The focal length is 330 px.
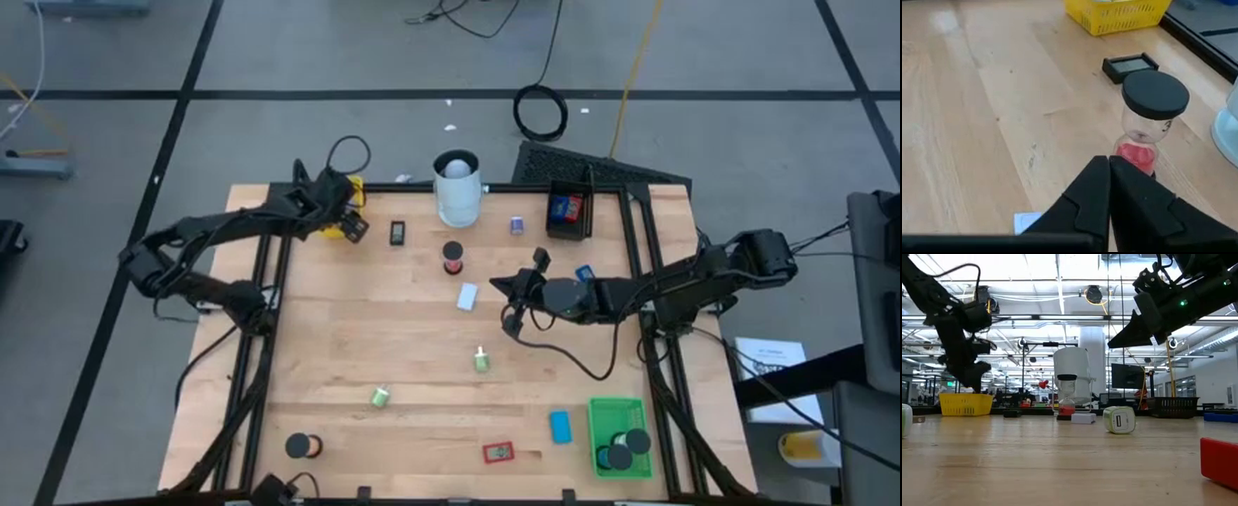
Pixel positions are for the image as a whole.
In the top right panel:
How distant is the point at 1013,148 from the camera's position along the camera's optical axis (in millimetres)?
304

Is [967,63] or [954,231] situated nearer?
[954,231]

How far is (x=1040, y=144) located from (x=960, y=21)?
26.4 centimetres

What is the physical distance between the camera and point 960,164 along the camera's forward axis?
284 millimetres

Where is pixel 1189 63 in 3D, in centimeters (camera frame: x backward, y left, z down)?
(-44.9, -16.5, -8.6)

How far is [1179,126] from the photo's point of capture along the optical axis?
1.154ft

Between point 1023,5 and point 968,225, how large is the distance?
0.392m

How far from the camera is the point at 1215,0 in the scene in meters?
2.832

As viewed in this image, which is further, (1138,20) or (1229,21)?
(1229,21)

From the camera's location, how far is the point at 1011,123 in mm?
328

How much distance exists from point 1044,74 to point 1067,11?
169mm

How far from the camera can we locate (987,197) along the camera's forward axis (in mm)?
264

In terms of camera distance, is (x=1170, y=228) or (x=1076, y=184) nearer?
(x=1170, y=228)

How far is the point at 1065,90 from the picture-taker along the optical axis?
1.233 ft

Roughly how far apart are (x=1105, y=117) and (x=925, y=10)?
0.328 metres

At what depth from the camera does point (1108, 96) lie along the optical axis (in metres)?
0.377

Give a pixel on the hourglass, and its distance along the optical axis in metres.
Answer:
(1146, 127), 0.230 metres

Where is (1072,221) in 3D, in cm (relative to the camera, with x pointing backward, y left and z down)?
(-6.4, -0.1, 1.8)
